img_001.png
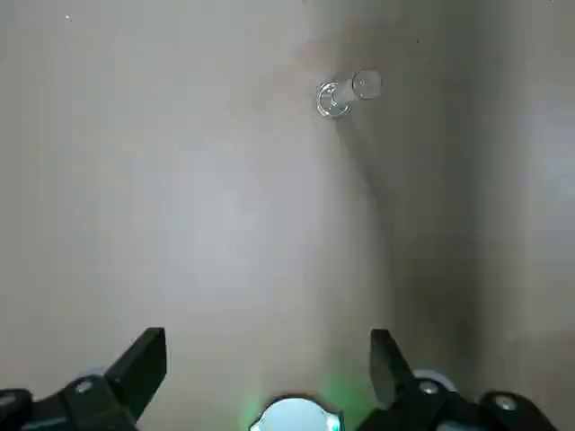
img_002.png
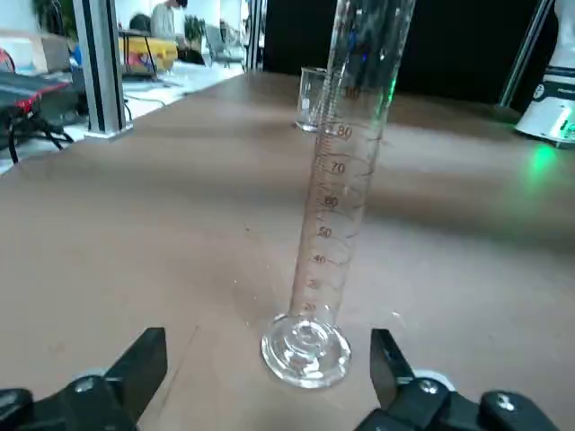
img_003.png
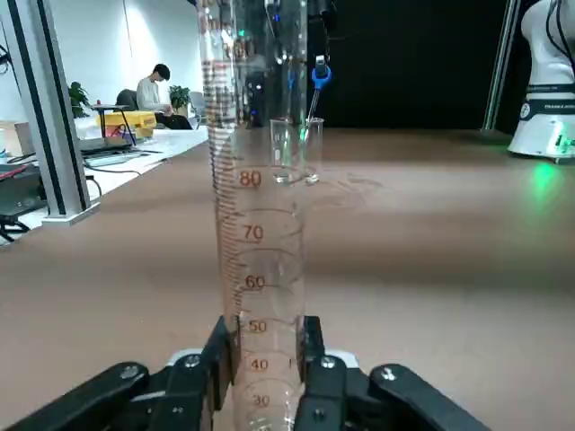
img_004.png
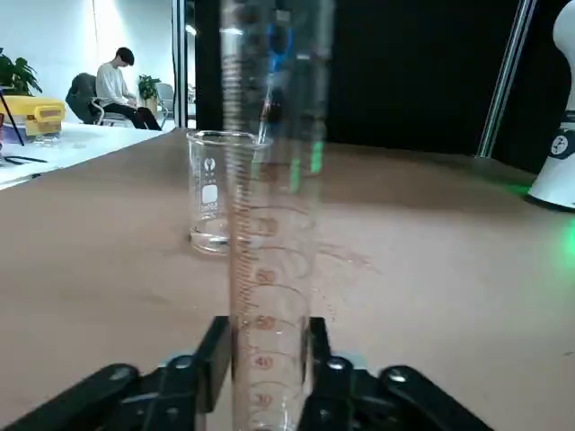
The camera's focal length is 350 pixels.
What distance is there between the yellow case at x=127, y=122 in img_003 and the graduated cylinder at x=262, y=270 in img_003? 120.5 centimetres
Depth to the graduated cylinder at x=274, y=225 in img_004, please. 9.5 centimetres
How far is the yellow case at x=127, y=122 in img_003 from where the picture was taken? 113.7 centimetres
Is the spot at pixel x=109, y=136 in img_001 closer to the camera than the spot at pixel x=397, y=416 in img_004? No
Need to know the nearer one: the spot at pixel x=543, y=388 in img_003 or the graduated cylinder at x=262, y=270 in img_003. The graduated cylinder at x=262, y=270 in img_003
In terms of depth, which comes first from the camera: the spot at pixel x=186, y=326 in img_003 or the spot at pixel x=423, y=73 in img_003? The spot at pixel x=186, y=326 in img_003
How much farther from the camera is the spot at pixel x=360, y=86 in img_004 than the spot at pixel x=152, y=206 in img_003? 69.3 centimetres
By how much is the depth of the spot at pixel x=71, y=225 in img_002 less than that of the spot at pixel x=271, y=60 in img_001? 21.8 centimetres
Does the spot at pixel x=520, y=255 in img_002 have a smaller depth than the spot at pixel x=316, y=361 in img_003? No
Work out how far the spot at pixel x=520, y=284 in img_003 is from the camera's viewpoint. 33.3 centimetres
